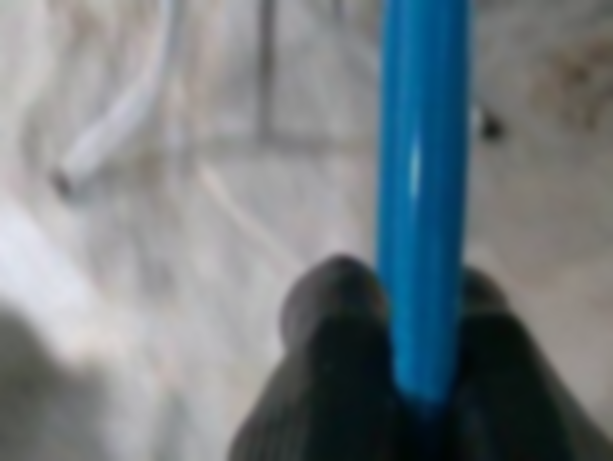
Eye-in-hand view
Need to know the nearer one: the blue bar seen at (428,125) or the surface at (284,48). the blue bar seen at (428,125)
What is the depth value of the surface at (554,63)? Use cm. 87.3 cm
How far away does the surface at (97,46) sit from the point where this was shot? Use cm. 102.2 cm
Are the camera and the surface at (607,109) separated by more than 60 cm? yes
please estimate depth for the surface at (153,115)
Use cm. 93.9 cm
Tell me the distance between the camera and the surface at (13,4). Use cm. 110.0 cm
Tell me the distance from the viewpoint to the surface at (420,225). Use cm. 6.4 cm
